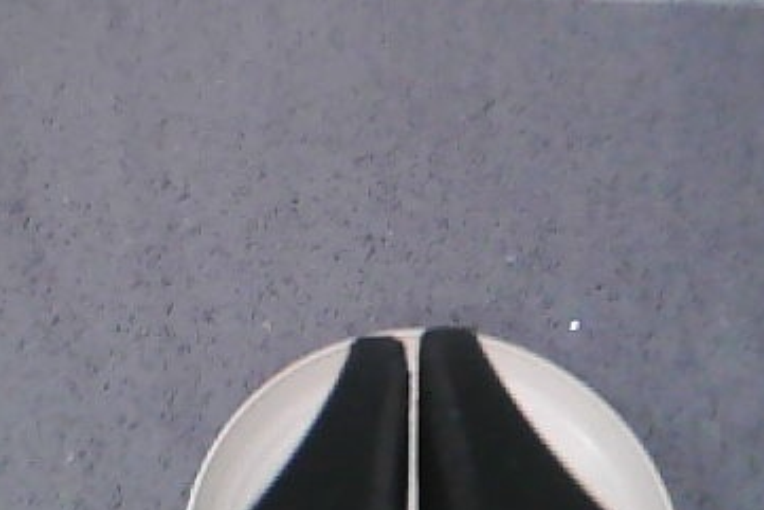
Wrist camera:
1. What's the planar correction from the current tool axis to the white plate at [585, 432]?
82 millimetres right, 216 millimetres down
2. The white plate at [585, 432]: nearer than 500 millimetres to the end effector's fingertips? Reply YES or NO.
YES
